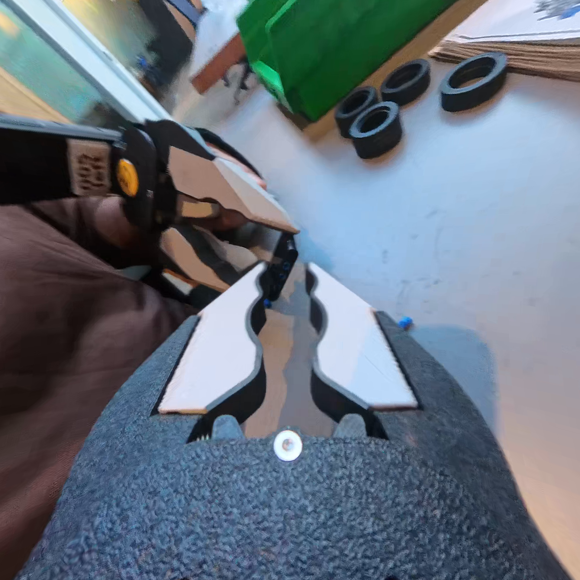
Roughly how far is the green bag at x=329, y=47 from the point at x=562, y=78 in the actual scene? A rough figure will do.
approx. 20 cm
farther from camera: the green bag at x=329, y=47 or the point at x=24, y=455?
the green bag at x=329, y=47
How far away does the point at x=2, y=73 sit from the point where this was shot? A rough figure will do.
approx. 56 cm
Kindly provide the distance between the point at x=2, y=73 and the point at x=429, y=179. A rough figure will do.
approx. 94 cm
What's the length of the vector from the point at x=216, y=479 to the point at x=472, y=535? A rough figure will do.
approx. 5 cm
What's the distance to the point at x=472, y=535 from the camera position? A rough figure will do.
approx. 4 cm
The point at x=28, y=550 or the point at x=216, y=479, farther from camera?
the point at x=28, y=550
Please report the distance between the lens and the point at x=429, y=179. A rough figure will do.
approx. 18 cm
